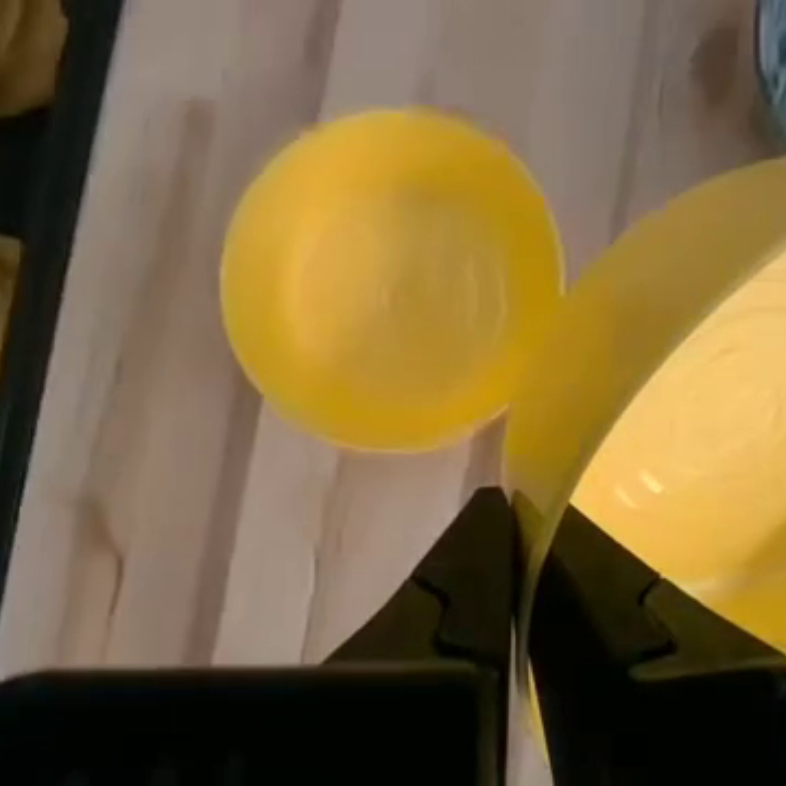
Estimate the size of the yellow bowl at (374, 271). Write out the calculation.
Actual size ≈ 11.9 cm
Edges: (221, 279), (562, 279)
Size in pixels = 562 - 221 = 341 px
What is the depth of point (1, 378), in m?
0.300
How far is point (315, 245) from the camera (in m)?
0.287
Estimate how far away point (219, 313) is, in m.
0.295
